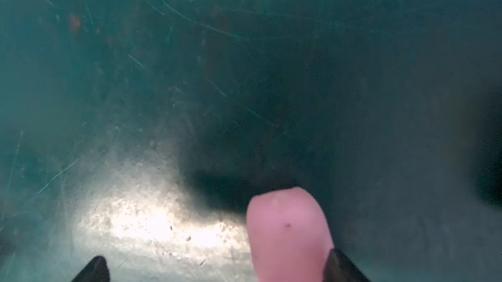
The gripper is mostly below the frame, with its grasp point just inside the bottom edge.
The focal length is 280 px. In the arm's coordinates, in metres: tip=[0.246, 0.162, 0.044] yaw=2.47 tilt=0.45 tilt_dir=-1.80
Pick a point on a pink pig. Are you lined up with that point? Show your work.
Pink pig: at (287, 227)
Going straight down, the gripper lands at: (222, 220)
Offset right in the image: about 0.027 m
Offset up in the image: about 0.010 m, after correcting for the viewing angle (in raw pixels, the point is below the landing spot)
Image right, in the arm's axes = (cos(yaw), sin(yaw)) = (cos(2.47), sin(2.47)) = (-0.783, 0.622)
Image up, in the arm's axes = (-sin(yaw), cos(yaw)) = (-0.622, -0.783)
Move = offset right * image right + offset up * image up = 0.027 * (-0.783, 0.622) + 0.010 * (-0.622, -0.783) = (-0.027, 0.009) m
Target = tip + move = (0.246, 0.162) + (-0.027, 0.009) = (0.219, 0.171) m
Distance to move = sqrt((-0.027)^2 + 0.009^2) = 0.028 m
Lined up (within 0.02 m)? 0.028 >= 0.02, so no
